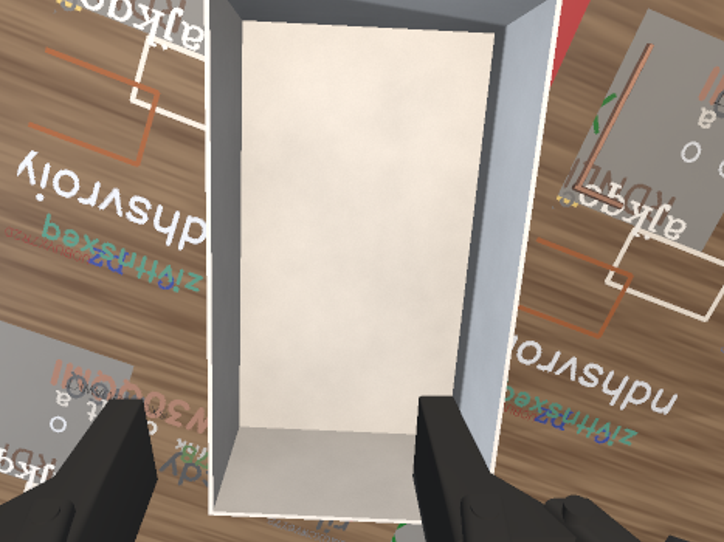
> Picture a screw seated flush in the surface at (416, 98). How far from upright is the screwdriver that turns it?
0 deg
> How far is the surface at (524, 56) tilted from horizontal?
90 deg
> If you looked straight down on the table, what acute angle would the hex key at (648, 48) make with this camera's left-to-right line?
67 deg
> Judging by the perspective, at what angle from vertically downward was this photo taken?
14 deg
